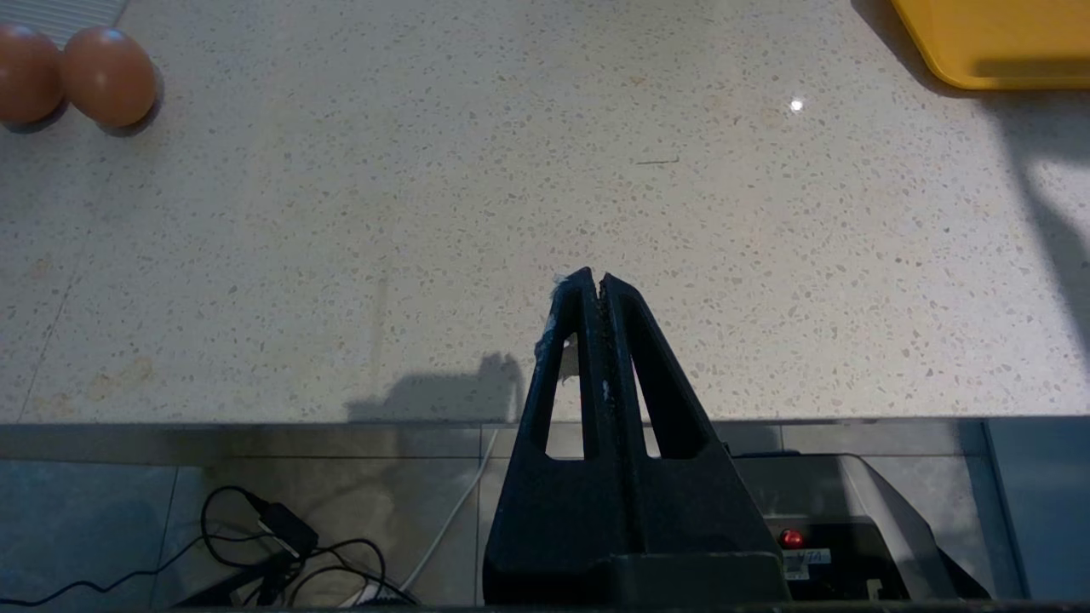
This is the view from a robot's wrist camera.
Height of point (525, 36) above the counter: 0.0in
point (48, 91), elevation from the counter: 0.8in
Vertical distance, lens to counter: 11.4in
